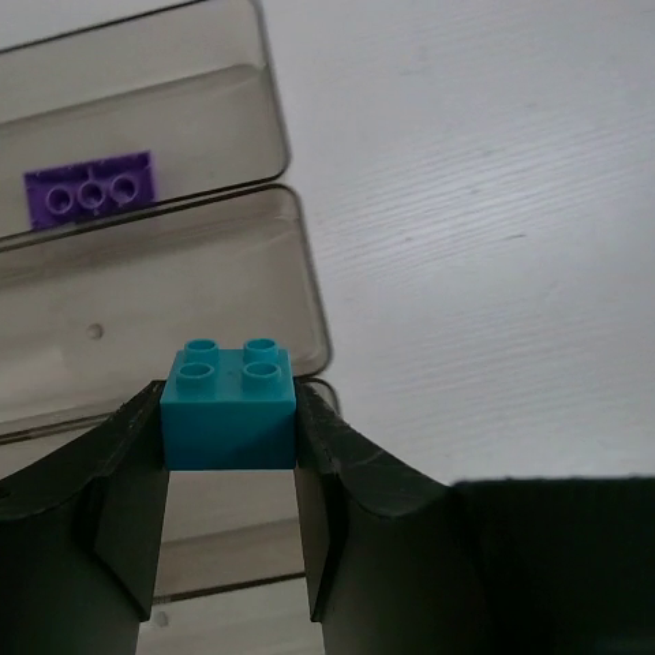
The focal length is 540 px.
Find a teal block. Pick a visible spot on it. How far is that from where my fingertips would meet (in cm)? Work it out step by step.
Where the fingertips would meet: at (229, 393), depth ~ 14.9 cm
Teal block: at (227, 403), depth ~ 12.3 cm
Ahead = object depth - fingertip depth = 12.3 - 14.9 = -2.6 cm
Right of the fingertips ~ 0.0 cm
Down from the fingertips ~ -0.1 cm
Total distance = sqrt(ahead**2 + right**2 + down**2) = sqrt((-2.6)**2 + 0.0**2 + (-0.1)**2) = 2.6 cm
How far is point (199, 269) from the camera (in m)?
0.274
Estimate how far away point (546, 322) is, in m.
0.264
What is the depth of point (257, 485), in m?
0.275
